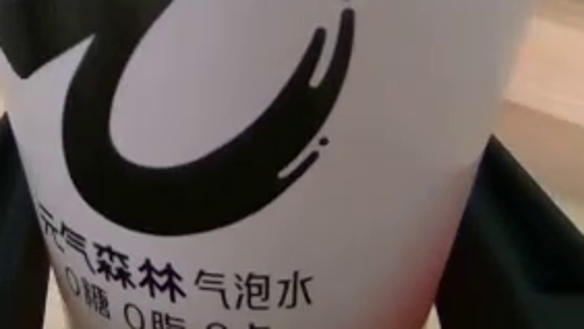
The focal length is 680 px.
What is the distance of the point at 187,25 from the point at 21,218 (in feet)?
0.136

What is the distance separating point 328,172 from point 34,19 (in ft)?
0.113

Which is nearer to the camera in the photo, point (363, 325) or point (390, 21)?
point (390, 21)

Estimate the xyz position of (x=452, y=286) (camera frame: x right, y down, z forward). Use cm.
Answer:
(2.2, 1.7, 10.2)

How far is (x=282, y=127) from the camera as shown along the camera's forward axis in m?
0.068

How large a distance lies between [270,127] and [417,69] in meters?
0.016

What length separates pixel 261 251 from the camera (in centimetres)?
7.6

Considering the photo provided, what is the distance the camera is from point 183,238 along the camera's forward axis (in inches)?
2.94

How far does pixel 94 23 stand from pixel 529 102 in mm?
578

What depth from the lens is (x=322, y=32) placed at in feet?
0.210

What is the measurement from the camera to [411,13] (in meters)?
0.066

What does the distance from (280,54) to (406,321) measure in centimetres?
4.6

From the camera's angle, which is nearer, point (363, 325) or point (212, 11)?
point (212, 11)

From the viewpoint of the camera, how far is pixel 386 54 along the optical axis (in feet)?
0.221

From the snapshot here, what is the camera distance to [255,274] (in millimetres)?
77

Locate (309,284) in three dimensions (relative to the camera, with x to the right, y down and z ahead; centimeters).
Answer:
(0.2, 1.4, 8.0)

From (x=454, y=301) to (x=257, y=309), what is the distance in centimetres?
3.4

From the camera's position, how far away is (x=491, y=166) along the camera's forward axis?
4.11 inches

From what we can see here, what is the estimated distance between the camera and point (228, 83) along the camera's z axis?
0.065 meters

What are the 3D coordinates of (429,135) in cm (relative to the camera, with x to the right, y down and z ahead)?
(1.4, -0.3, 7.6)
